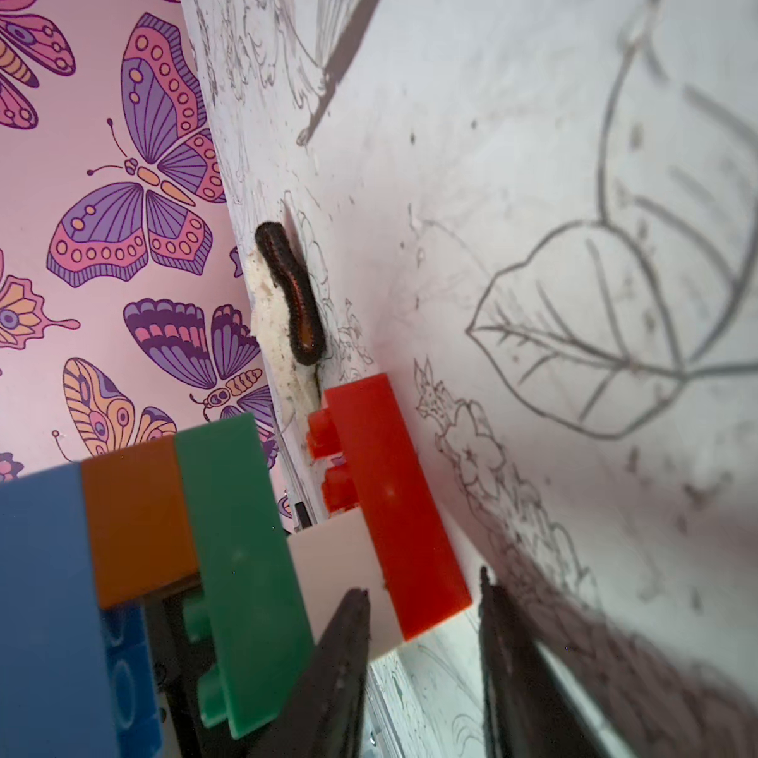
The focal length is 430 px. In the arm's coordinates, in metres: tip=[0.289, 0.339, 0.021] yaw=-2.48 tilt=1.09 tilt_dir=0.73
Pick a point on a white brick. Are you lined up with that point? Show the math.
White brick: pixel (332, 571)
Going straight down, the gripper lands at: (480, 585)
Gap right in the image ~ -0.019 m
Gap up in the image ~ 0.001 m
Image right, in the arm's axes = (cos(yaw), sin(yaw)) = (cos(-2.48), sin(-2.48)) = (-0.789, -0.614)
Image up, in the arm's axes = (-sin(yaw), cos(yaw)) = (0.614, -0.789)
Move = gap right * image right + gap up * image up = -0.019 * (-0.789, -0.614) + 0.001 * (0.614, -0.789) = (0.016, 0.011) m
Target = tip + move = (0.289, 0.339) + (0.016, 0.011) = (0.305, 0.350) m
Distance to move = sqrt(0.016**2 + 0.011**2) = 0.019 m
Lined up (within 0.02 m)? 0.019 < 0.02, so yes
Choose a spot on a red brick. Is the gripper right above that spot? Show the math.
Red brick: pixel (392, 498)
Going straight down, the gripper lands at: (480, 585)
Gap right in the image ~ -0.026 m
Gap up in the image ~ 0.007 m
Image right, in the arm's axes = (cos(yaw), sin(yaw)) = (cos(-2.48), sin(-2.48)) = (-0.789, -0.614)
Image up, in the arm's axes = (-sin(yaw), cos(yaw)) = (0.614, -0.789)
Move = gap right * image right + gap up * image up = -0.026 * (-0.789, -0.614) + 0.007 * (0.614, -0.789) = (0.025, 0.010) m
Target = tip + move = (0.289, 0.339) + (0.025, 0.010) = (0.314, 0.349) m
Distance to move = sqrt(0.025**2 + 0.010**2) = 0.027 m
Lined up (within 0.02 m)? 0.027 >= 0.02, so no
